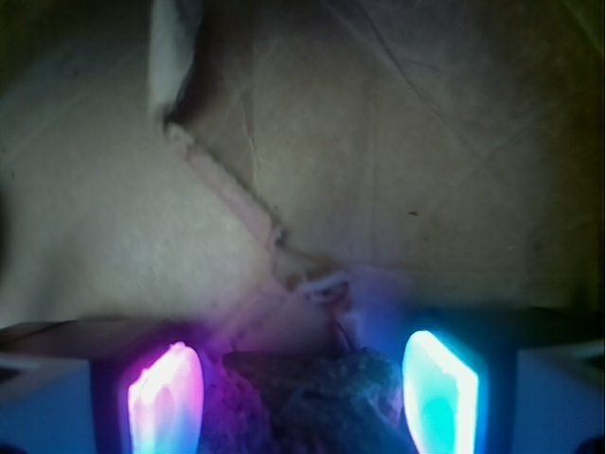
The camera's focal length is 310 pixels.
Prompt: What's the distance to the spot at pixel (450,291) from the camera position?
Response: Approximately 7.0 centimetres.

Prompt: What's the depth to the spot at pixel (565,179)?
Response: About 6.7 centimetres from the camera.

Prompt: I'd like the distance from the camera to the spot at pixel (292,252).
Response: I'd say 6.7 centimetres.

